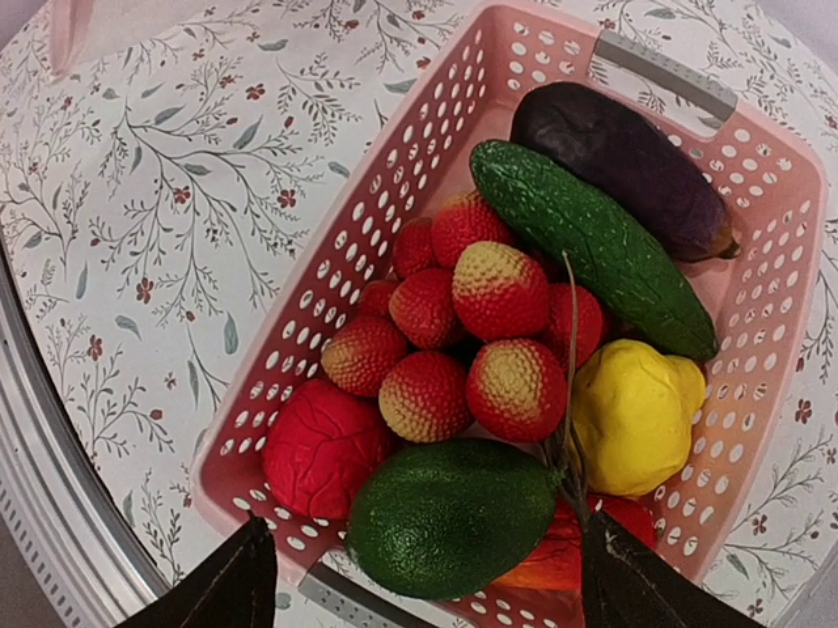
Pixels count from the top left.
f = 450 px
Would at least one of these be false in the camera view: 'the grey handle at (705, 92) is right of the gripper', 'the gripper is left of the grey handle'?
no
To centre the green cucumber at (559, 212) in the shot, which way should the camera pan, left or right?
right
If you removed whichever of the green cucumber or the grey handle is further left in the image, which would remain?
the grey handle
